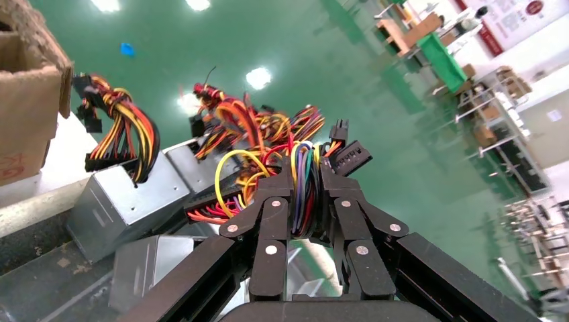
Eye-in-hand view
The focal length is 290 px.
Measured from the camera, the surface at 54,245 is 337 millimetres away.
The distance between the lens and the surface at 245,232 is 100 millimetres.
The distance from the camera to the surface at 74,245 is 353 millimetres.
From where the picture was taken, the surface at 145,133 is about 306 millimetres away.
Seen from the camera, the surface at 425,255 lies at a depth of 87 millimetres.
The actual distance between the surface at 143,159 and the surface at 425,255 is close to 289 millimetres.
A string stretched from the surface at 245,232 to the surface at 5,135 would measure 384 millimetres.
